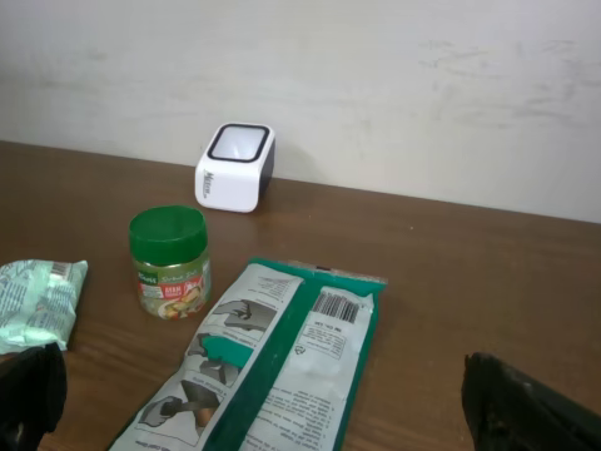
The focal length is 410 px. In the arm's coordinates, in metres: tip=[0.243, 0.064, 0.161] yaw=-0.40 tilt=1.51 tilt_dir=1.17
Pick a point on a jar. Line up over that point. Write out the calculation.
Jar: at (167, 229)
Going straight down, the gripper lands: below the image
Gap right in the image ≈ -0.074 m
Gap up in the image ≈ 0.228 m
Image right, in the arm's axes = (cos(yaw), sin(yaw)) = (cos(-0.40), sin(-0.40)) = (0.921, -0.389)
Image up, in the arm's axes = (-sin(yaw), cos(yaw)) = (0.389, 0.921)
Move = gap right * image right + gap up * image up = -0.074 * (0.921, -0.389) + 0.228 * (0.389, 0.921) = (0.021, 0.239) m
Goal = tip + move = (0.243, 0.064) + (0.021, 0.239) = (0.264, 0.303) m
Distance to move = sqrt(0.021^2 + 0.239^2) = 0.240 m
Lined up before the move (within 0.02 m)? 0.240 >= 0.02, so no
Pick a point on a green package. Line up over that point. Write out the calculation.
Green package: at (256, 395)
Going straight down, the gripper lands: below the image
Gap right in the image ≈ 0.000 m
Gap up in the image ≈ 0.121 m
Image right, in the arm's axes = (cos(yaw), sin(yaw)) = (cos(-0.40), sin(-0.40)) = (0.921, -0.389)
Image up, in the arm's axes = (-sin(yaw), cos(yaw)) = (0.389, 0.921)
Move = gap right * image right + gap up * image up = 0.000 * (0.921, -0.389) + 0.121 * (0.389, 0.921) = (0.047, 0.111) m
Goal = tip + move = (0.243, 0.064) + (0.047, 0.111) = (0.290, 0.175) m
Distance to move = sqrt(0.047^2 + 0.111^2) = 0.121 m
Lined up before the move (within 0.02 m)? 0.121 >= 0.02, so no
